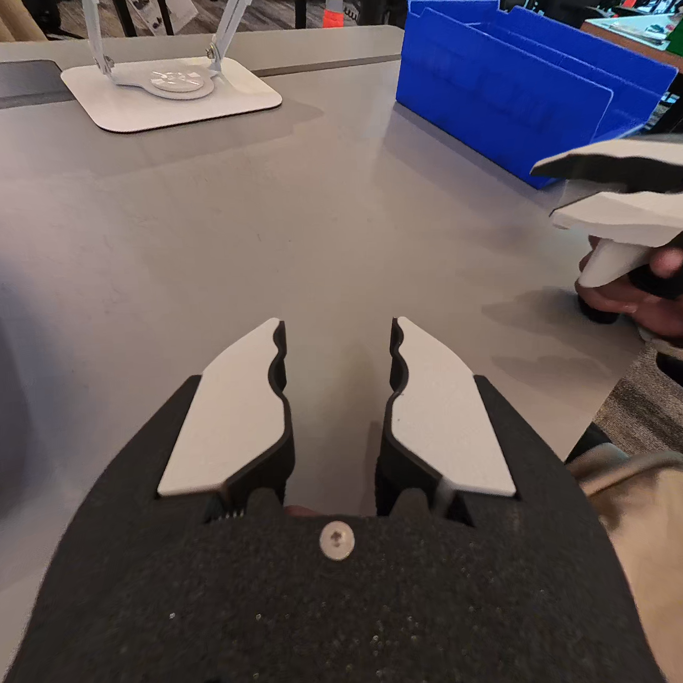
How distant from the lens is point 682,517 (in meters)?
0.248

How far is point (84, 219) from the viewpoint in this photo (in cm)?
23.7

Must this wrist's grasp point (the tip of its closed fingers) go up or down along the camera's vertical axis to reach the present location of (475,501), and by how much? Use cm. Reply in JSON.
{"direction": "down", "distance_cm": 4.2}

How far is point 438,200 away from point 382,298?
16.6 centimetres

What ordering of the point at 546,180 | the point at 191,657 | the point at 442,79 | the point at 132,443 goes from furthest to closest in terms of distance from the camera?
1. the point at 442,79
2. the point at 546,180
3. the point at 132,443
4. the point at 191,657

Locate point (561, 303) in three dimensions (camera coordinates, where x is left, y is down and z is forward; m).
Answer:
(-0.201, -0.035, 0.261)

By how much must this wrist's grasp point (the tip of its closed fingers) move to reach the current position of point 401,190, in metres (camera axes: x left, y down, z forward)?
(-0.069, -0.160, 0.178)

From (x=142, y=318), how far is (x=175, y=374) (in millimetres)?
52

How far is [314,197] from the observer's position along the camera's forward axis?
0.294 m

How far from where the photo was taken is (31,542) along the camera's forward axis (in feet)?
0.431

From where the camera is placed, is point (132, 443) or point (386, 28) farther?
point (386, 28)

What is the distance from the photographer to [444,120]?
1.324 feet

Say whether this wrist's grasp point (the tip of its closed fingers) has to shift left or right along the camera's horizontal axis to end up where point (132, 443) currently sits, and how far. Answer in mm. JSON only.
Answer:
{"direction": "left", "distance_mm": 50}

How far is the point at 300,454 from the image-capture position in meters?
0.166

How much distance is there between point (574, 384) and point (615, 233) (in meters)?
0.114

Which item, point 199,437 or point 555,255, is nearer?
point 199,437

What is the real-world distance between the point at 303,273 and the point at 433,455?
19.8cm

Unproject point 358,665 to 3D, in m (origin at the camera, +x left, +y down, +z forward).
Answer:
(-0.002, 0.042, 0.037)

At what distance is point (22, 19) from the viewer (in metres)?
0.914

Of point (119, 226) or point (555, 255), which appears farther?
point (555, 255)

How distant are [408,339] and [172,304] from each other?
0.179 m

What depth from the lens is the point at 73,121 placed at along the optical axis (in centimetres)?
30.5

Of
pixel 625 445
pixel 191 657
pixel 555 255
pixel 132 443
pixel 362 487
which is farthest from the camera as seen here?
pixel 625 445

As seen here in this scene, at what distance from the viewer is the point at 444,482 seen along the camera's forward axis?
62mm

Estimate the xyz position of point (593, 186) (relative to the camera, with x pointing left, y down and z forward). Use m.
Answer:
(-0.169, -0.104, 0.192)

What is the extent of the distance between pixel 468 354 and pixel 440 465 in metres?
0.171

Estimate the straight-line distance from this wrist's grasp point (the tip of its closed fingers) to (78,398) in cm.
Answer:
15.8
